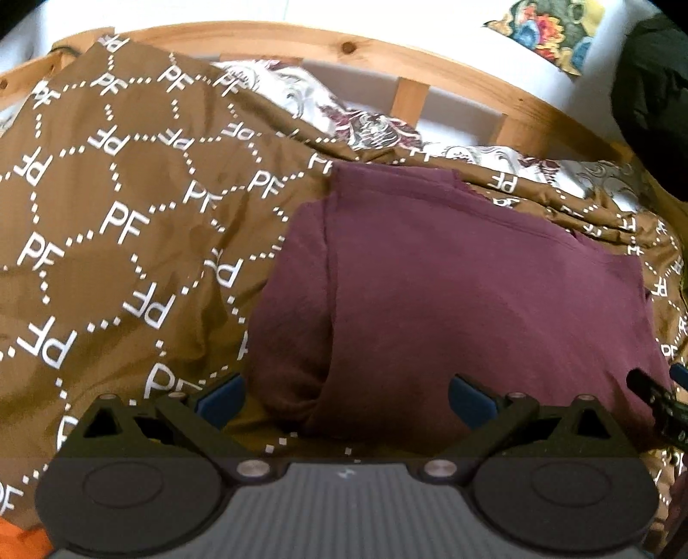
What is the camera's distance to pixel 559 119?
405 millimetres

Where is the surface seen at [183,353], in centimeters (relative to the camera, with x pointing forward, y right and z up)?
(17.7, -10.1, -3.4)

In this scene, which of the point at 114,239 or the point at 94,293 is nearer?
the point at 94,293

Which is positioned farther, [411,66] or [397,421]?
[411,66]

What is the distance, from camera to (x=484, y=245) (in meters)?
0.277

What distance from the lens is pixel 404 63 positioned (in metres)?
0.356

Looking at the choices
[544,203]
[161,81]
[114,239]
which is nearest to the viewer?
[114,239]

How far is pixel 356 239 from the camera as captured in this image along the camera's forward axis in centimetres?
24.4

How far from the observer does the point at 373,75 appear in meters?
0.381

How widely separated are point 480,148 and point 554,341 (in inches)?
13.26

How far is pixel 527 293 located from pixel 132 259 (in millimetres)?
335

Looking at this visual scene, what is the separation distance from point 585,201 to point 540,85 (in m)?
0.302

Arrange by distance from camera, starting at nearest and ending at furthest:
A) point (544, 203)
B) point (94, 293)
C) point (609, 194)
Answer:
point (94, 293), point (544, 203), point (609, 194)

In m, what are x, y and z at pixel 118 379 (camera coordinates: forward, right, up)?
(0.147, -0.133, -0.047)

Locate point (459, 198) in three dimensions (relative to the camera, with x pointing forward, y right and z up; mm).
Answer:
(275, 105, 94)

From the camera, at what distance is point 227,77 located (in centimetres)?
27.3

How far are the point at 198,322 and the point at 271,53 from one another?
37.8 cm

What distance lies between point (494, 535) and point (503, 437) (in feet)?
0.117

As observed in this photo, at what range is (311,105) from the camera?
0.355 metres

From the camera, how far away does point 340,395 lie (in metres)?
0.170

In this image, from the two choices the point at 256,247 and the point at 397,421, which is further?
the point at 256,247

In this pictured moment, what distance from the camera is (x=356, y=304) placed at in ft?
0.680

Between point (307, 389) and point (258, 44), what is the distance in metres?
0.435
